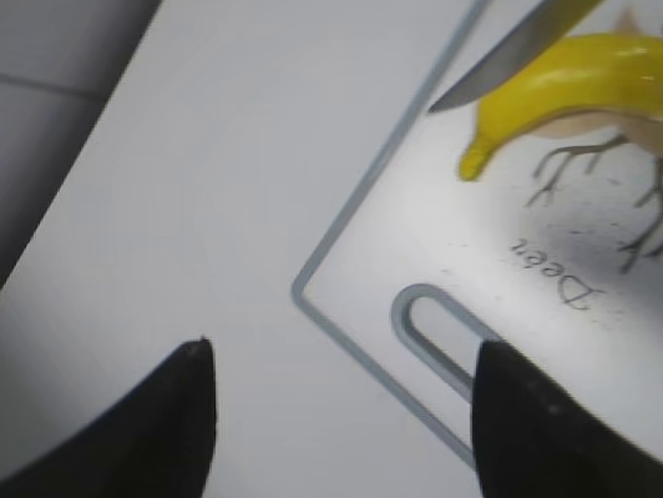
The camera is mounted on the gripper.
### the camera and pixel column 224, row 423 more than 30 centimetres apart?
yes

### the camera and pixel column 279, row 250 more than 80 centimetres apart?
no

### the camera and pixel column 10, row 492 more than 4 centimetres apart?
yes

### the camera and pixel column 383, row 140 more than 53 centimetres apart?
no

